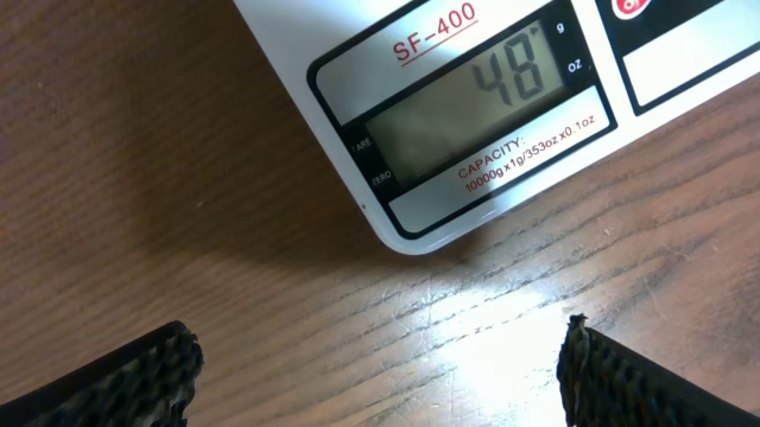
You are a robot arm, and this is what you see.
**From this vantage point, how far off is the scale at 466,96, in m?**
0.102 metres

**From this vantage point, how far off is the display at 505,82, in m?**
0.102 metres

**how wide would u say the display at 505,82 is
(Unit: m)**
0.020 metres

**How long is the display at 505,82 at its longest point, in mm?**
52 millimetres

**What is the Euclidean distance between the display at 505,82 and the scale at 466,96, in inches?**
0.4 inches

